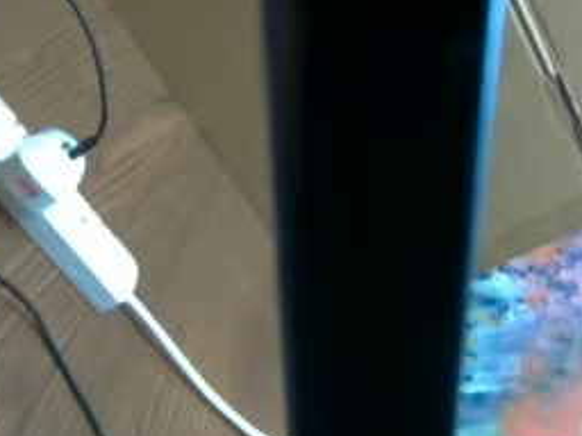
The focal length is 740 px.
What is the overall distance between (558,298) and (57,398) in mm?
750

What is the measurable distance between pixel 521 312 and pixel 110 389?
2.199 ft

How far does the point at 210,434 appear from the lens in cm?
69.9

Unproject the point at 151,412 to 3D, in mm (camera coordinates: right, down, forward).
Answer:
(-115, 164, 637)

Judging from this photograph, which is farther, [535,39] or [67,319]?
[535,39]

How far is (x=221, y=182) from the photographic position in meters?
0.975

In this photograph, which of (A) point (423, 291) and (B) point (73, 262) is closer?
(A) point (423, 291)

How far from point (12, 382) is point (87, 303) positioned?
0.118 metres

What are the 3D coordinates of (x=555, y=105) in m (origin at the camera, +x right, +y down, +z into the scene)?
(0.338, -0.143, 0.911)

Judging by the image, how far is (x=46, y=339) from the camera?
0.571m

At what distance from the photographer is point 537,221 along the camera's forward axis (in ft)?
3.238

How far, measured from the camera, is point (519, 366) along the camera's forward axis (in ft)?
3.648

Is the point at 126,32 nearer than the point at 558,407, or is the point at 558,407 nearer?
the point at 126,32

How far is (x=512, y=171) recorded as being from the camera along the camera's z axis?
0.959 meters

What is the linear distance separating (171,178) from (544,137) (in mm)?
472

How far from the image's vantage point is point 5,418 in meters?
0.504

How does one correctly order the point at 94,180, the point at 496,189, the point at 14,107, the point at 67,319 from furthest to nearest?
the point at 496,189, the point at 94,180, the point at 14,107, the point at 67,319

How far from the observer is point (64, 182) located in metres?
0.582

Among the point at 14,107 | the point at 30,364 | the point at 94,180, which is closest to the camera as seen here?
the point at 30,364

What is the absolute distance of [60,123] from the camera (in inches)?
28.23

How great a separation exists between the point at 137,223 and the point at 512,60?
0.490 metres

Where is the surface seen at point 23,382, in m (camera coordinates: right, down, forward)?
(-0.183, 0.115, 0.534)

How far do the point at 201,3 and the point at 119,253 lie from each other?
1.331 ft
